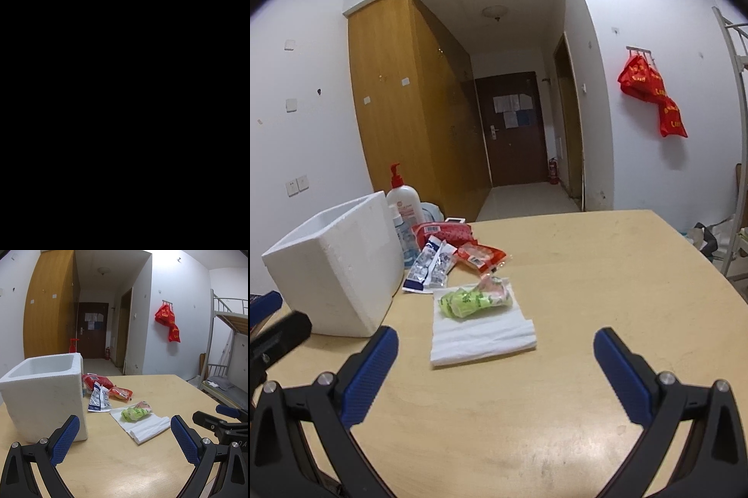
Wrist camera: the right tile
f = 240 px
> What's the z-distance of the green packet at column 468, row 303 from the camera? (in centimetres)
28.4
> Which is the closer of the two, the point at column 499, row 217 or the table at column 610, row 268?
table at column 610, row 268
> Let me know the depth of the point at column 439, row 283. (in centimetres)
36.4
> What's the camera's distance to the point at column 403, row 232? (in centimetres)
42.0
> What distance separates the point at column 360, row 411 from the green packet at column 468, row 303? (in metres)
0.226
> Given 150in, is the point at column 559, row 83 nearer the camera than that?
Yes
